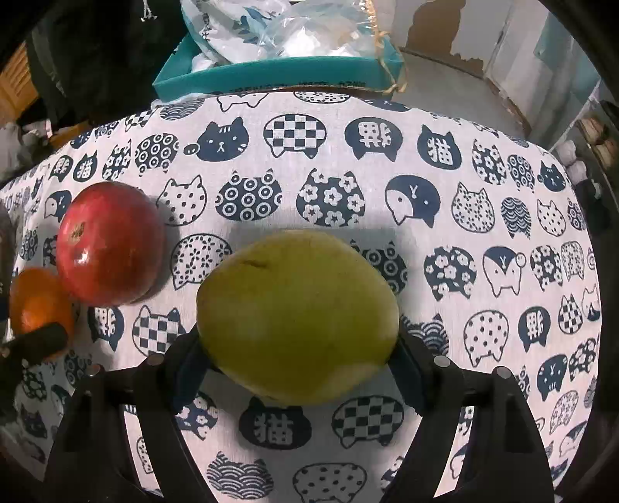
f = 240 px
Give me the depth of the surface at x=116, y=218. Answer: Around 89 mm.
What is the true 3D distance from the surface at x=283, y=411 to the pear at x=298, y=321? Answer: Around 72 mm.
Depth of the pear at x=298, y=321 from the viewer? Answer: Around 73 mm.
Depth-wise, the surface at x=458, y=341 or the surface at x=214, y=337: which comes first? Answer: The surface at x=214, y=337.
Along the viewing direction, how far away is the surface at x=210, y=317? Answer: Around 80 mm.
